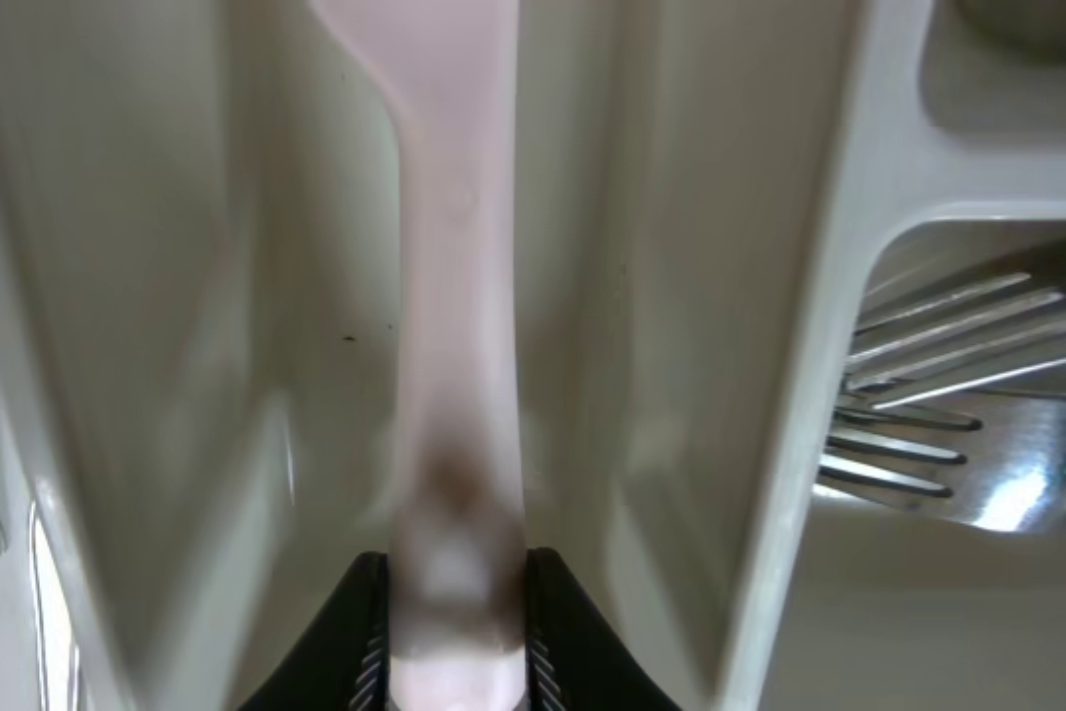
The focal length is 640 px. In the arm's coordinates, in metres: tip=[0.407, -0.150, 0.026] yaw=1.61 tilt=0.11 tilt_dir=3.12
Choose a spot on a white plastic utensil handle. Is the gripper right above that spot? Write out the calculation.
White plastic utensil handle: at (464, 299)
Going straight down, the gripper lands at: (458, 583)
Gap right in the picture ≈ 0.001 m
Gap up in the picture ≈ 0.043 m
Picture right, in the arm's axes = (cos(yaw), sin(yaw)) = (cos(1.61), sin(1.61)) = (-0.039, 0.999)
Picture up, in the arm's axes = (-sin(yaw), cos(yaw)) = (-0.999, -0.039)
Move = gap right × picture right + gap up × picture up = 0.001 × (-0.039, 0.999) + 0.043 × (-0.999, -0.039) = (-0.043, -0.001) m
New position = tip + move = (0.407, -0.150) + (-0.043, -0.001) = (0.364, -0.151) m
Distance to move = √((-0.043)² + (-0.001)²) = 0.043 m
Lined up (within 0.02 m)? 0.043 ≥ 0.02, so no
